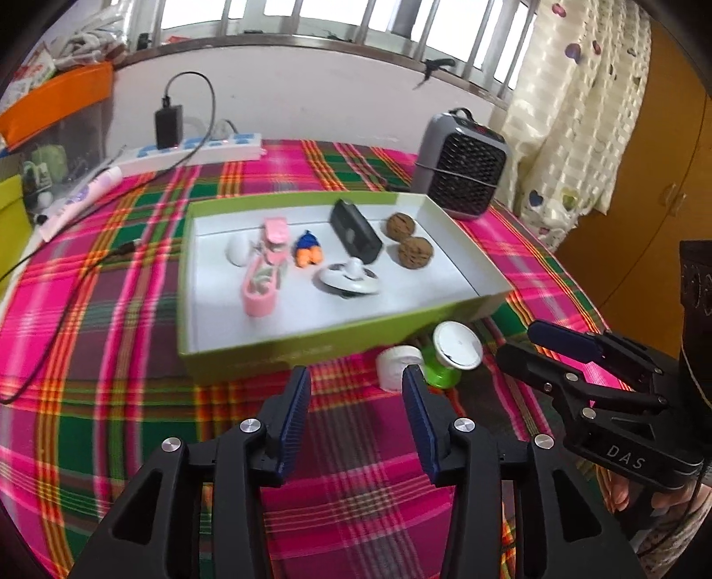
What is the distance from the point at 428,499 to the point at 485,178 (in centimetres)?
33.6

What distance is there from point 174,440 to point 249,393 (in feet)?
0.252

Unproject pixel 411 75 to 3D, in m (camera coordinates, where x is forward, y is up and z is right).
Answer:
(0.434, 0.495, 0.122)

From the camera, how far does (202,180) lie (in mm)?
283

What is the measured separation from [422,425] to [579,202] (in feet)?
3.072

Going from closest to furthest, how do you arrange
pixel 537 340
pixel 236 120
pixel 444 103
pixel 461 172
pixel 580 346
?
1. pixel 580 346
2. pixel 537 340
3. pixel 461 172
4. pixel 236 120
5. pixel 444 103

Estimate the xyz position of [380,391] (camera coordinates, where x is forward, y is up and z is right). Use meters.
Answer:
(0.158, -0.053, 0.015)

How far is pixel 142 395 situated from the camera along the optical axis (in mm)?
118

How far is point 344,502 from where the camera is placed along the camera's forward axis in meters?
0.112

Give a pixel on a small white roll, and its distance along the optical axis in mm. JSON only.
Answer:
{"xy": [397, 361], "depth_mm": 148}

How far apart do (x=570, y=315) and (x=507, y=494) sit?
0.248 metres

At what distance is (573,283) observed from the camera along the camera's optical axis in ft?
1.080

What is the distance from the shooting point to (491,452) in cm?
6.2

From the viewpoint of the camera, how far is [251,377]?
0.471 ft

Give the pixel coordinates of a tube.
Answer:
(80, 201)

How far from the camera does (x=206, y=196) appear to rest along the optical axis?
0.850 ft

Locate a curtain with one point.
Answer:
(574, 112)

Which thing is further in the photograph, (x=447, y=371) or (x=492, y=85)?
(x=492, y=85)

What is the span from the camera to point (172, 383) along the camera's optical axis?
129 mm

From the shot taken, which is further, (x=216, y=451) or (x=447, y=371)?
(x=447, y=371)

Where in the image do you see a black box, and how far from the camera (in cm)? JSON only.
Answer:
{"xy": [356, 230], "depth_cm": 22.2}

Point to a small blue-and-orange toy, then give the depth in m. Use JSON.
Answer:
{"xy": [308, 250], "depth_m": 0.207}

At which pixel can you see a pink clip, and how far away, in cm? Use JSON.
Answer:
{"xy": [264, 285], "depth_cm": 17.0}
